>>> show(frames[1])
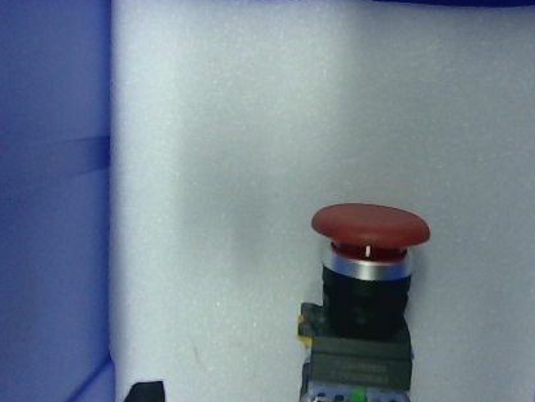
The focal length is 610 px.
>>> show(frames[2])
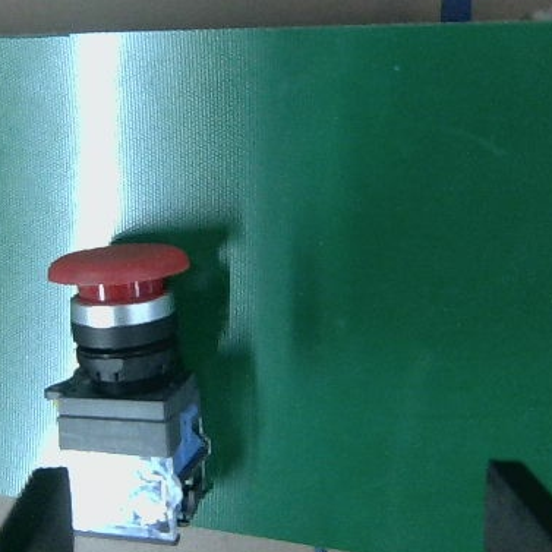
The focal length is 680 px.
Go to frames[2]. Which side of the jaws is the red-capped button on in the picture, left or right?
left
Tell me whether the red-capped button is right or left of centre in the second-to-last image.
right
